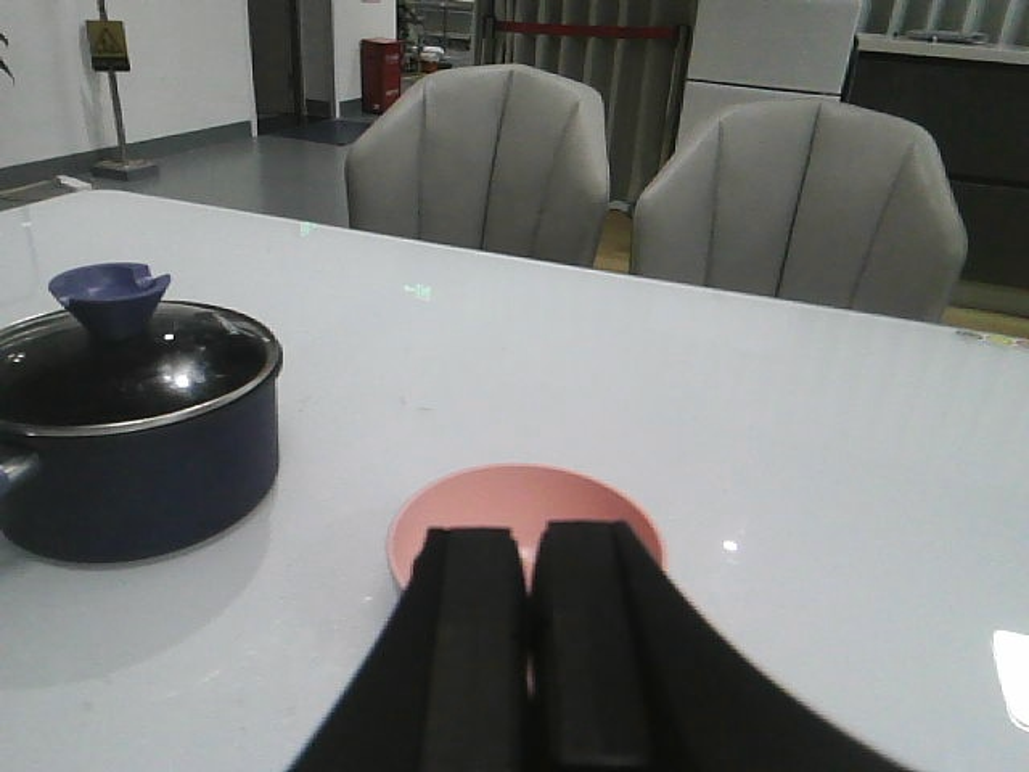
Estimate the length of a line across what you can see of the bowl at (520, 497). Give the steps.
Actual size ~ 13.4 cm
Edge pixels: (390, 529), (645, 516)
Apparent size = sqrt((645 - 390)**2 + (529 - 516)**2) = 255 px
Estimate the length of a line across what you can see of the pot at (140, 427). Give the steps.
Actual size ~ 16.5 cm
Edge pixels: (140, 264), (140, 557)
Apparent size = 557 - 264 = 293 px
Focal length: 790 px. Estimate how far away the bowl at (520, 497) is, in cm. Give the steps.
Depth = focal length * actual size / apparent size = 790 * 13.4 / 255 = 41.5 cm
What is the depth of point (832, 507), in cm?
52.4
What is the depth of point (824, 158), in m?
1.144
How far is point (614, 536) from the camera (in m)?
0.107
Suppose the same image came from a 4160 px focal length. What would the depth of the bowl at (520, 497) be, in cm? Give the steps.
Depth = focal length * actual size / apparent size = 4160 * 13.4 / 255 = 218.6 cm
